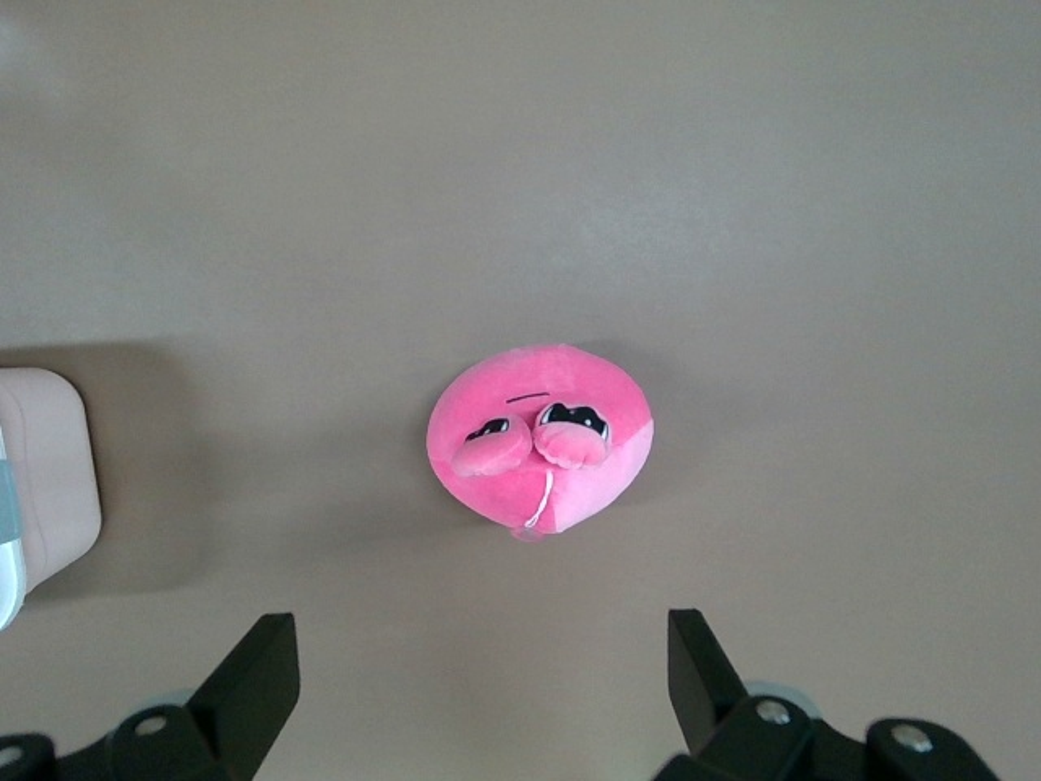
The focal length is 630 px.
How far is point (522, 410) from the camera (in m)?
0.477
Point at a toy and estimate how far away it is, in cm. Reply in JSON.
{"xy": [540, 431], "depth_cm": 43.7}
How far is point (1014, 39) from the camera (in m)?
0.551
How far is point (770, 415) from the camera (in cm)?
60.2
